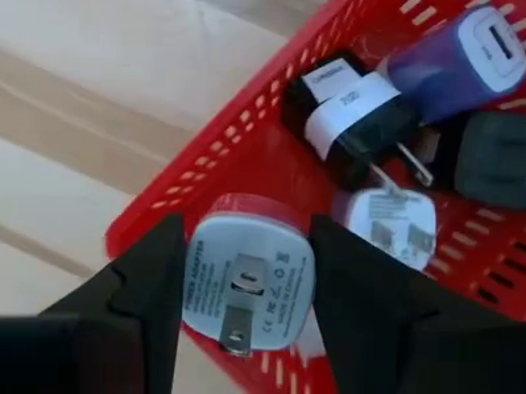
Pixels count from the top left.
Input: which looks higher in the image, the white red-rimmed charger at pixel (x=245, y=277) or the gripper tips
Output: the gripper tips
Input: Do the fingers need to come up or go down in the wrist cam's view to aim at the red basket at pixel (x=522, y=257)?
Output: down
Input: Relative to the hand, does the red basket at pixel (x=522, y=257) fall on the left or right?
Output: right
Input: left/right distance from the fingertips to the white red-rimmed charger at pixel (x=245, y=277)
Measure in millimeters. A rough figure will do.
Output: 2 mm to the left
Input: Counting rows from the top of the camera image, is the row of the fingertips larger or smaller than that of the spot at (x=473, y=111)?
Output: larger
